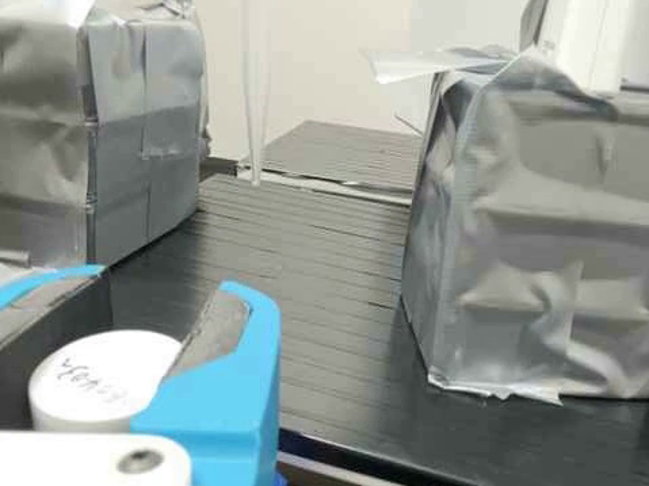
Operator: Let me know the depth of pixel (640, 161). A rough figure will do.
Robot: 8 inches
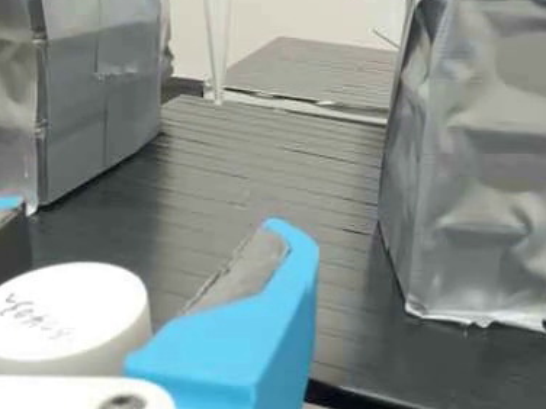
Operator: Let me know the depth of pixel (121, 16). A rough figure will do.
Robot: 12 inches
